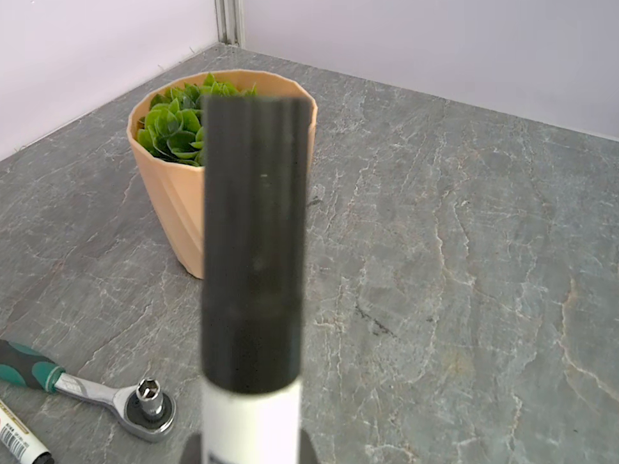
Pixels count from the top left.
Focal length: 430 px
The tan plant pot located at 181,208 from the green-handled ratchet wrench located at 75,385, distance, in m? 0.132 meters
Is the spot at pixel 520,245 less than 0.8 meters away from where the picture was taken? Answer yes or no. yes
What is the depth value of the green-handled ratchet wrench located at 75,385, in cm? 27.0 centimeters
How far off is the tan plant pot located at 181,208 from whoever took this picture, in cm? 28.2 centimeters
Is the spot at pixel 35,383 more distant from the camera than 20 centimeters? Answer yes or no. yes
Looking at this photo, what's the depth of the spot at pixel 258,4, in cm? 71.9 centimeters
